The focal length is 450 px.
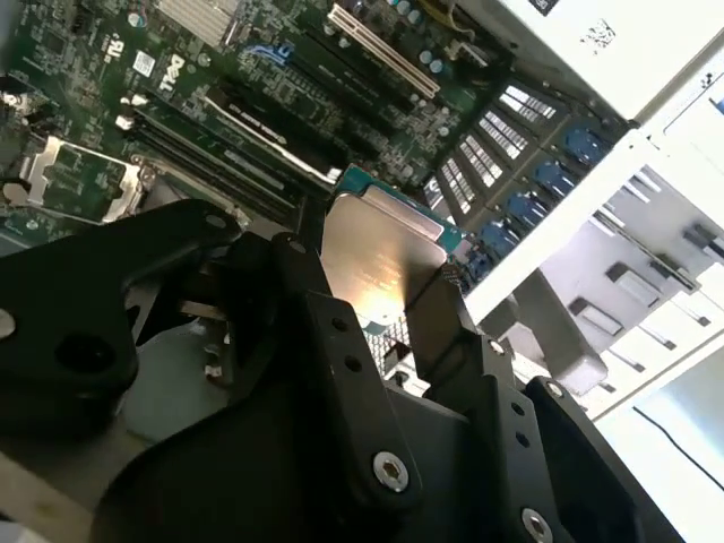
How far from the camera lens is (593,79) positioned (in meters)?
0.177

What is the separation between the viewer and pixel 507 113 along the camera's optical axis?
0.284 meters

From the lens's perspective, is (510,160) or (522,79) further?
(522,79)

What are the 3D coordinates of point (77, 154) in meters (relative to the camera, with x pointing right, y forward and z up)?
(-0.217, 0.339, 0.089)

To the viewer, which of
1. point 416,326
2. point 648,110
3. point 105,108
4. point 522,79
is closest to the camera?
point 416,326

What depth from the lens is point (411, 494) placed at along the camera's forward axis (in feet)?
0.197

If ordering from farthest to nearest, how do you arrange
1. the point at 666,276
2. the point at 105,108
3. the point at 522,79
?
the point at 666,276, the point at 105,108, the point at 522,79

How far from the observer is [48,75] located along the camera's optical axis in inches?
12.19

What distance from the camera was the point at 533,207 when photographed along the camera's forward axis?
23.2 cm

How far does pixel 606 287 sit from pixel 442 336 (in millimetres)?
361

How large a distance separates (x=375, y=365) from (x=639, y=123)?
0.564 ft

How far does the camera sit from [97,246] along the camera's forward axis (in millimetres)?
82

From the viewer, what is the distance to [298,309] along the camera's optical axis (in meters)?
0.089

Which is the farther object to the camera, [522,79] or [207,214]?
[522,79]

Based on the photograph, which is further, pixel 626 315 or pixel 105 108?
pixel 626 315

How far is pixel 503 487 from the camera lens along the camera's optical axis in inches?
2.75

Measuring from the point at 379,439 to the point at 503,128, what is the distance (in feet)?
0.837

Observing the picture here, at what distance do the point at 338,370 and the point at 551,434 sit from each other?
6.1 centimetres

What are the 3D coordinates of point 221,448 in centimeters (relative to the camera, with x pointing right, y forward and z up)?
(-2.0, 6.4, -2.5)

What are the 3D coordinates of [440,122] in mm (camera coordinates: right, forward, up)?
(58, 328, 109)

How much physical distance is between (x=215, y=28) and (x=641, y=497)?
1.066 ft

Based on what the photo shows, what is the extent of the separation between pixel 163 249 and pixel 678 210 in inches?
17.06

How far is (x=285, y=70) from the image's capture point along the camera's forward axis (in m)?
0.309
